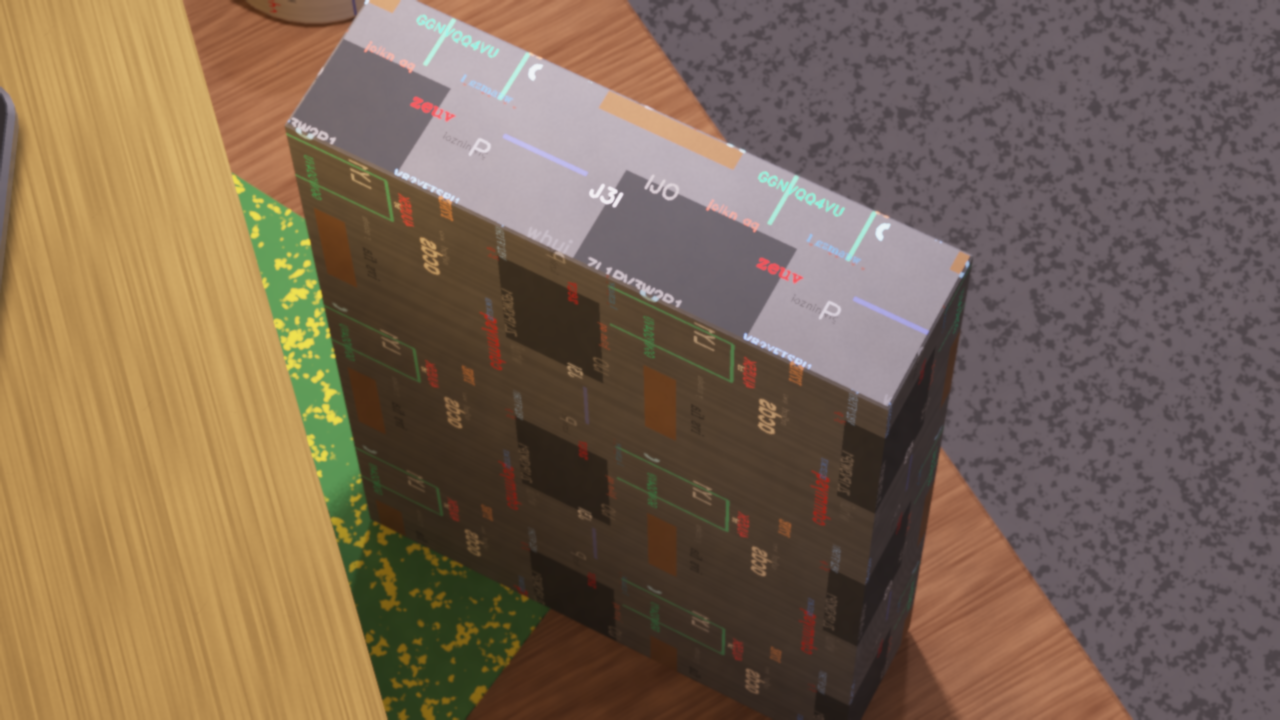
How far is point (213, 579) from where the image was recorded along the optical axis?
0.769m

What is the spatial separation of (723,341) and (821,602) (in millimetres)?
160

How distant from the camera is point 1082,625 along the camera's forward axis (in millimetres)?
1866

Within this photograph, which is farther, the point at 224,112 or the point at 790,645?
the point at 224,112

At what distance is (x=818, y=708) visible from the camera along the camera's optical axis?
1156mm

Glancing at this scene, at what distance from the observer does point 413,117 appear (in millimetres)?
960

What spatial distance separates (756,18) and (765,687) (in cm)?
92.8

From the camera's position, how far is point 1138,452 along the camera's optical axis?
191.0 cm

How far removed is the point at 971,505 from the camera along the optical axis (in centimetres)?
122.7

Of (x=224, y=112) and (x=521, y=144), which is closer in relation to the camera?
(x=521, y=144)

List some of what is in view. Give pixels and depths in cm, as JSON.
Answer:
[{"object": "box", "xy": [627, 360], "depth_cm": 98.1}]

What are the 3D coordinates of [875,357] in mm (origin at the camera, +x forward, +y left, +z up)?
(926, -65, 1)

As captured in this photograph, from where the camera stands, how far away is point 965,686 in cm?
119.7

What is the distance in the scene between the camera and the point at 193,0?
52.09 inches

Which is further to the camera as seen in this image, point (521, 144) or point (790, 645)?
point (790, 645)

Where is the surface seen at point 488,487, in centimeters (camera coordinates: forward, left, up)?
(113.3, 5.1, -4.3)

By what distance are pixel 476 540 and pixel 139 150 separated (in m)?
0.392

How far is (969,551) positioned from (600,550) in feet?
0.525
